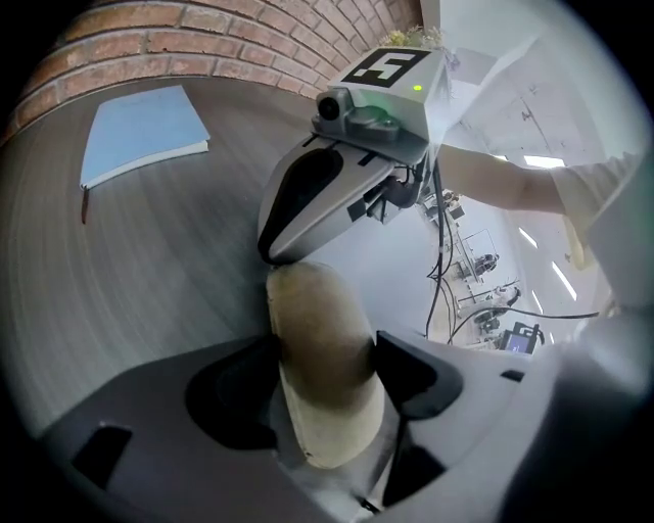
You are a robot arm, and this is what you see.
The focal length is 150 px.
How far is the surface at (x=195, y=279) from where the picture was taken (centimeters)? A rough figure will do. Leave out the unit.
=> 10
Which one is more distant from the lens: the surface at (x=272, y=214) or the surface at (x=470, y=260)?
=> surface at (x=470, y=260)
the depth at the surface at (x=333, y=190) (centimeters)? A rough figure will do. Leave out the unit.
=> 9
Tell me the distance from the camera to the surface at (x=361, y=153). (in centimeters) A rough figure will do. Leave out the unit.
=> 9
please estimate depth for the surface at (x=206, y=244)
(in centimeters) A rough figure will do. Leave out the unit.
=> 11
How much distance separates the camera from the surface at (x=194, y=321) (centimeters)? A rough figure will do. Leave out the unit.
=> 8
Based on this photo, what's the distance between the surface at (x=195, y=279) and the surface at (x=272, y=214) (centimeters)? A rough figure will do. Leave out the unit.
=> 8
